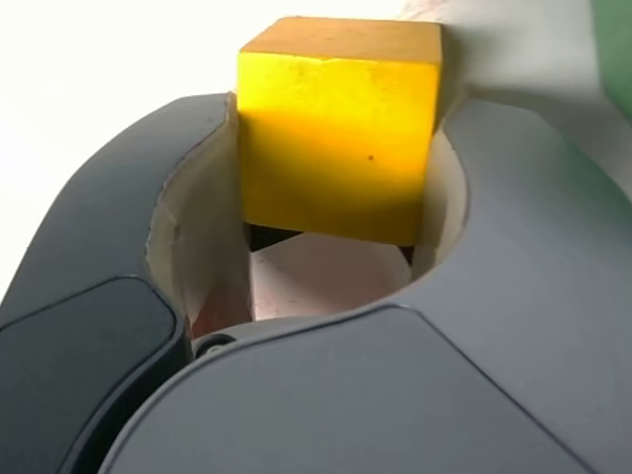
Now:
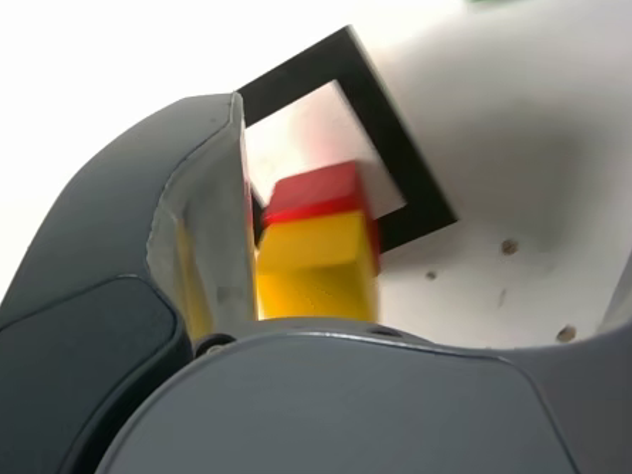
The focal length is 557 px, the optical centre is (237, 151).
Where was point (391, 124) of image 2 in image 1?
hidden
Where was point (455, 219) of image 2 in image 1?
hidden
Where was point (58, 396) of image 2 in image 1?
on the gripper
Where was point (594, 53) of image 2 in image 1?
out of view
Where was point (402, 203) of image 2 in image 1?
hidden
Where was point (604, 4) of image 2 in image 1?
out of view
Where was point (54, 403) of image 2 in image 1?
on the gripper
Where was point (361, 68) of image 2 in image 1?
hidden
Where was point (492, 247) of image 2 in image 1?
hidden
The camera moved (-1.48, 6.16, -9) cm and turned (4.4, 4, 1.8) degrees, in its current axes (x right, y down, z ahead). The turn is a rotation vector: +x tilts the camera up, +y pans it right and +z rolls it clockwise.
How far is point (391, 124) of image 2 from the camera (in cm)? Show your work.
Same point in image 1: hidden, so can't triangulate
Depth by eye: about 25.4 cm
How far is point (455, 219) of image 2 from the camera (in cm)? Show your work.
Same point in image 1: hidden, so can't triangulate
Depth by eye: about 26.2 cm
